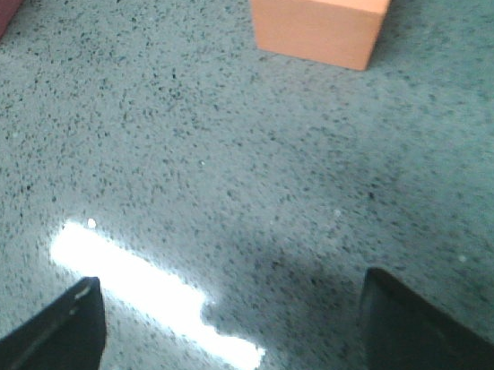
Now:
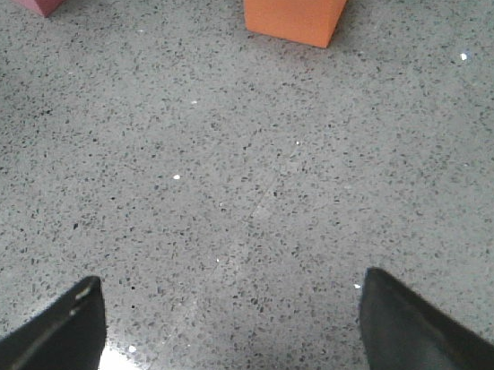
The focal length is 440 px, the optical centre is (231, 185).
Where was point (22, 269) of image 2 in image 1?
out of view
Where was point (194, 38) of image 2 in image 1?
[190, 65]
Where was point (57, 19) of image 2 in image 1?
[10, 48]
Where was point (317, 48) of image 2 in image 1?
[352, 71]
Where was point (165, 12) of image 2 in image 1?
[147, 28]
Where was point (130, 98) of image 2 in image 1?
[124, 162]
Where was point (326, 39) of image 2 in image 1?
[364, 64]
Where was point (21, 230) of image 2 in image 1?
hidden
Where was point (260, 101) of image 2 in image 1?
[285, 157]
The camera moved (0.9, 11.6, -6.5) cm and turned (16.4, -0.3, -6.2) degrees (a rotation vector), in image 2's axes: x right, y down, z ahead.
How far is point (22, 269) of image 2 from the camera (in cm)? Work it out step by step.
Same point in image 1: out of view, so can't triangulate
Depth ≈ 26.7 cm
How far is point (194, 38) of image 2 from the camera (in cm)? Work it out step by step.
Same point in image 1: (190, 65)
Lens distortion: small
Without the rotation = (190, 65) rotated by (-16.4, 0.3, 6.2) degrees = (200, 190)
Parallax in y = 190 - 38 = 152 px
Pixels from centre = 190 - 185 = 5 px
Depth = (focal length × move down - pixels from centre × move ahead) / parallax = (440 × 11.6 - 5 × (-6.5)) / 152 = (5104 - (-32.5)) / 152 = 5136.5 / 152 = 33.8 cm
